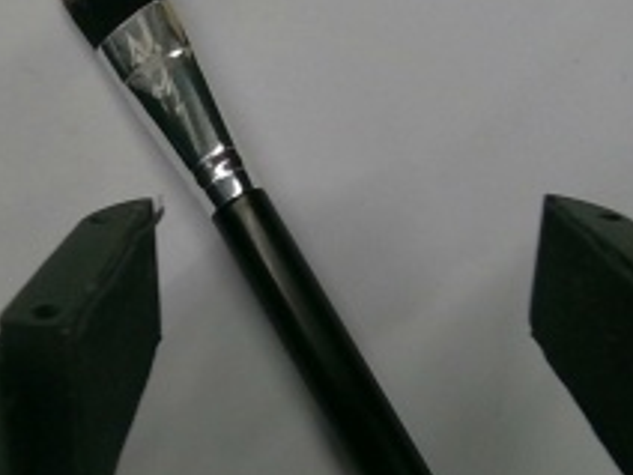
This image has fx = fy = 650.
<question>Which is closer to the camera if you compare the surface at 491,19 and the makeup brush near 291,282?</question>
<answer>The closer one is the makeup brush near 291,282.</answer>
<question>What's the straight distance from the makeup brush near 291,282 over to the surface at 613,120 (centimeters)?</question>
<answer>I'd say 7.7 centimeters.</answer>
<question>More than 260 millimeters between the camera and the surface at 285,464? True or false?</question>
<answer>False.</answer>
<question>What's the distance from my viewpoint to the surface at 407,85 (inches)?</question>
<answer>That's 5.5 inches.</answer>
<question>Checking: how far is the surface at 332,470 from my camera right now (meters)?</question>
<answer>Close to 0.125 meters.</answer>
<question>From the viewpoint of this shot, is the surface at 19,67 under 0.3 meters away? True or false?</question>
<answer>True.</answer>
